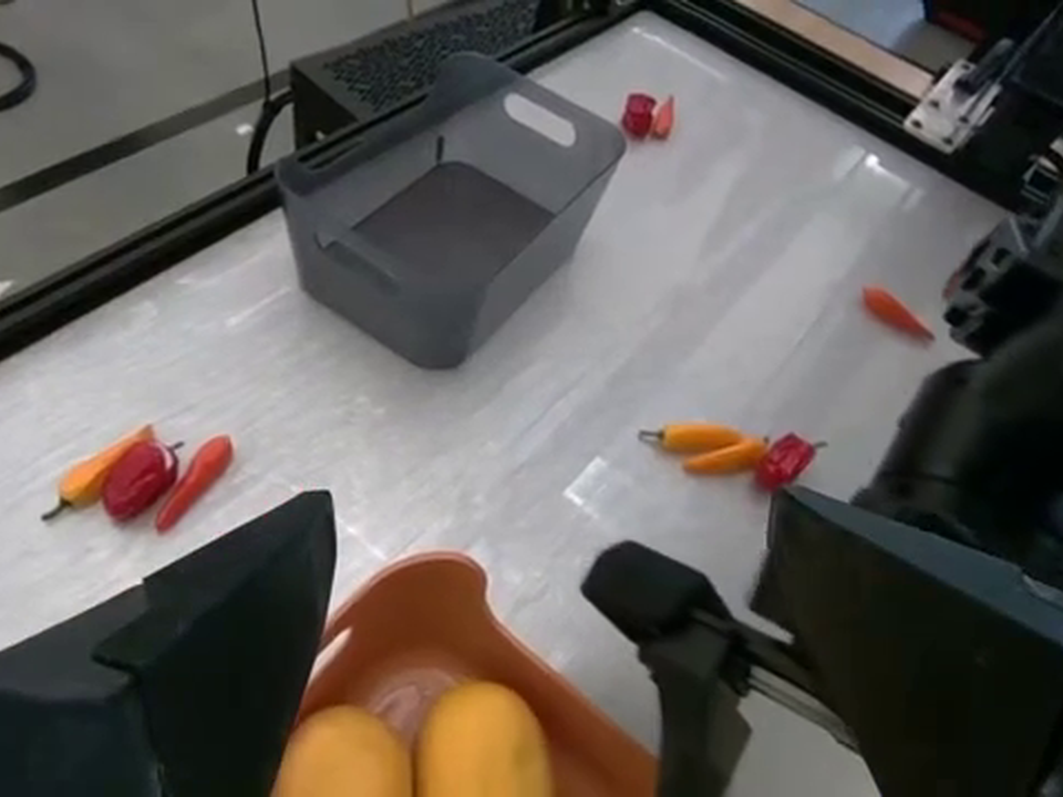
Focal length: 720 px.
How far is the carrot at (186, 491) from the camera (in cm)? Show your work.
Actual size ~ 5.3 cm
Endpoints: (158, 527), (228, 439)
Size in pixels = sqrt((228 - 158)**2 + (527 - 439)**2) = 112 px
Distance from the camera = focal length * actual size / size in pixels = 720 * 5.3 / 112 = 34.1 cm
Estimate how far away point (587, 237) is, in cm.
51.8
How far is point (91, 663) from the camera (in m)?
0.06
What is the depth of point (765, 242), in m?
0.55
